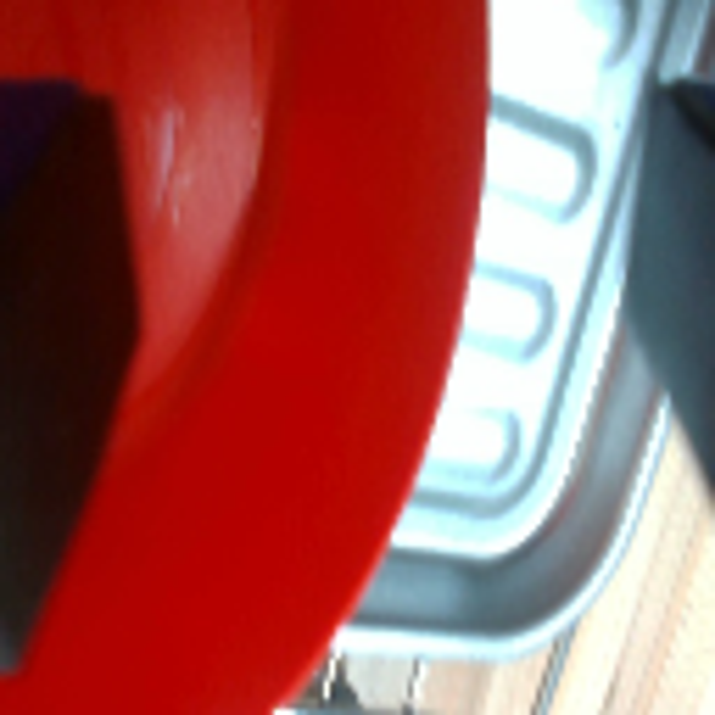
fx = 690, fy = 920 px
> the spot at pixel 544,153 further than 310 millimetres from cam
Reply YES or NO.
NO
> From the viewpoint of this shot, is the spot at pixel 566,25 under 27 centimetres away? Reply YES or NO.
YES
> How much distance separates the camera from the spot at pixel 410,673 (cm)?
29.3 centimetres
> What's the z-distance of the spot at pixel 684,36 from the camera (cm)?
14.6 centimetres
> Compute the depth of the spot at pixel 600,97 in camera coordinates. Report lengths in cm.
15.5 centimetres
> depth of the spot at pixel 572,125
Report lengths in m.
0.155 metres
